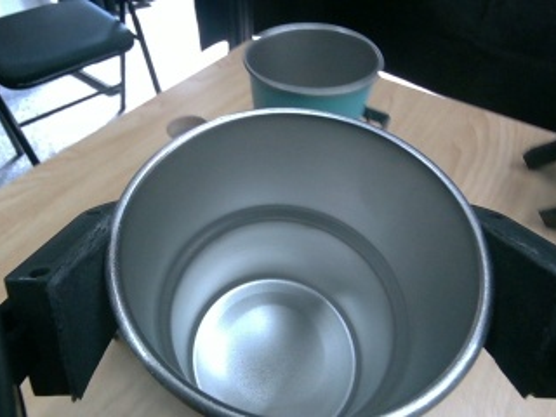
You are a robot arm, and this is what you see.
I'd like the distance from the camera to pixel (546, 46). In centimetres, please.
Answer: 106.0 cm
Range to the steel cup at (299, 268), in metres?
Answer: 0.132 m
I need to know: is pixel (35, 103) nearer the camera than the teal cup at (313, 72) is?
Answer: no
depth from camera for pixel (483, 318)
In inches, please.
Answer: 2.9 in
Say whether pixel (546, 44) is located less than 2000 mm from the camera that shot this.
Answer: yes
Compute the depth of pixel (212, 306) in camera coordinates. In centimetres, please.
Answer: 12.8 cm
